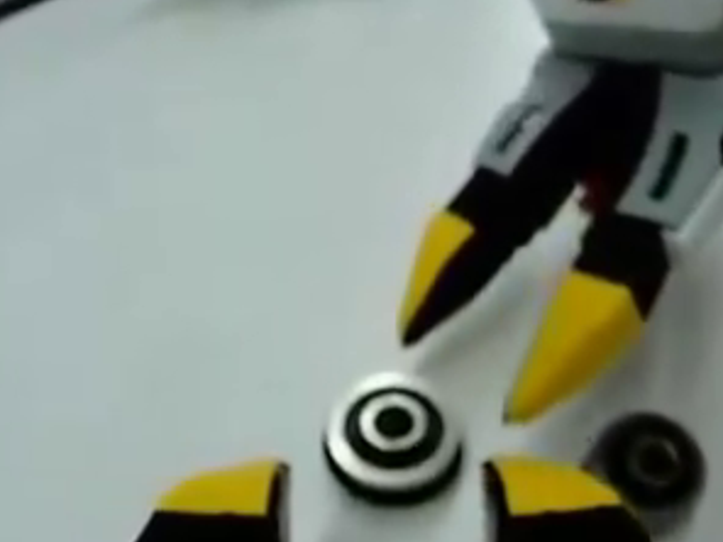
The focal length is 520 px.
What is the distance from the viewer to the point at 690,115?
13.6 cm

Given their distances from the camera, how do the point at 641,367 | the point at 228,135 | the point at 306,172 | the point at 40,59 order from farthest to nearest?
the point at 40,59, the point at 228,135, the point at 306,172, the point at 641,367

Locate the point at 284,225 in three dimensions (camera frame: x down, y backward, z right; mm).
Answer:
(-23, -261, -39)

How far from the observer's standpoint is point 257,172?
300mm

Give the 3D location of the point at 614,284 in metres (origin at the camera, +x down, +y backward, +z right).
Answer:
(0.005, -0.134, 0.071)

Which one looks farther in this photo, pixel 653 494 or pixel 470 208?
pixel 470 208

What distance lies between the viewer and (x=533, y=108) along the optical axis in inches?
7.31

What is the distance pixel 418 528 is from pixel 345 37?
1.493 ft

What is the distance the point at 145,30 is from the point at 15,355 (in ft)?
1.650

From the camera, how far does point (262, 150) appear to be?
318 mm

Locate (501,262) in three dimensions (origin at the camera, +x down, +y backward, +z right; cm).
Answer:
(-0.3, -18.9, 5.2)

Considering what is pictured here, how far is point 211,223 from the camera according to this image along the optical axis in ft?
0.868

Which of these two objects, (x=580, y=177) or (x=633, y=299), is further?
(x=580, y=177)

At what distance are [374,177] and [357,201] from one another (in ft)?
0.082

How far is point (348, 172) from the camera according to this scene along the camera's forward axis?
11.61 inches

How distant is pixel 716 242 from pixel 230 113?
13.09 inches

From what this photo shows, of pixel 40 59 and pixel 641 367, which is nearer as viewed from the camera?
pixel 641 367

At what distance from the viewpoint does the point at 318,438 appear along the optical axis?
17.5cm

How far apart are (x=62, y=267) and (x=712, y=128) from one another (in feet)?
0.955

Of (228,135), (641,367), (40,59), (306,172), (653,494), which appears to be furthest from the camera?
(40,59)

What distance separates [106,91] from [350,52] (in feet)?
0.751

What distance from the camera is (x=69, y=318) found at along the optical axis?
21.5 centimetres

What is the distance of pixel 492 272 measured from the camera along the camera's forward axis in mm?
189
